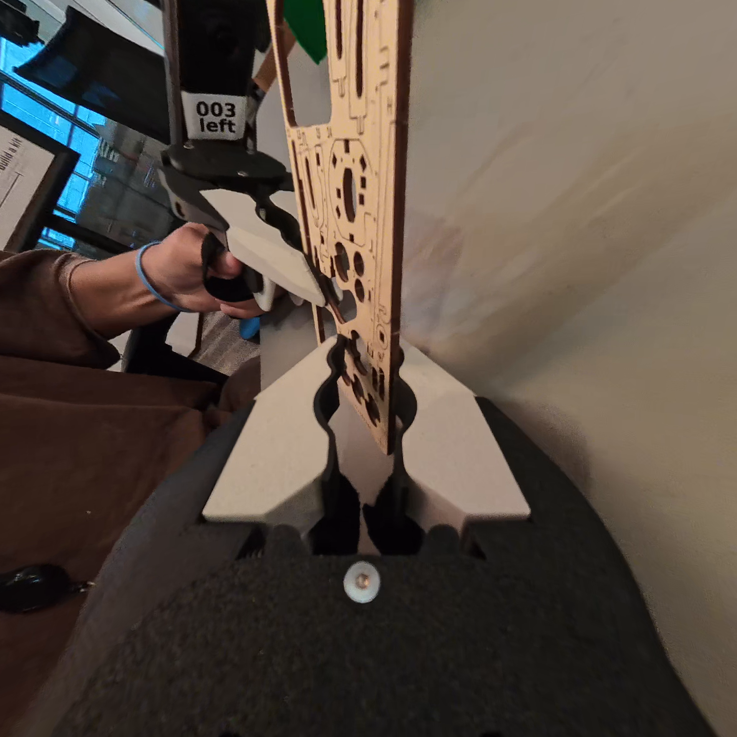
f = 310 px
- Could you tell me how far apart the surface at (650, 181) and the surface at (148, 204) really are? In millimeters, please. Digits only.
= 4578
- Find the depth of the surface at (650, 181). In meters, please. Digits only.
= 0.106
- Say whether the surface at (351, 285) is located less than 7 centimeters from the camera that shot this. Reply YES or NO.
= NO
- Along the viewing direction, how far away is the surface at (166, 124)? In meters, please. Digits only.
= 0.933
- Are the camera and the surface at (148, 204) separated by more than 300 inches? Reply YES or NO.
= NO
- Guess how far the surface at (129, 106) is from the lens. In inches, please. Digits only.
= 35.5
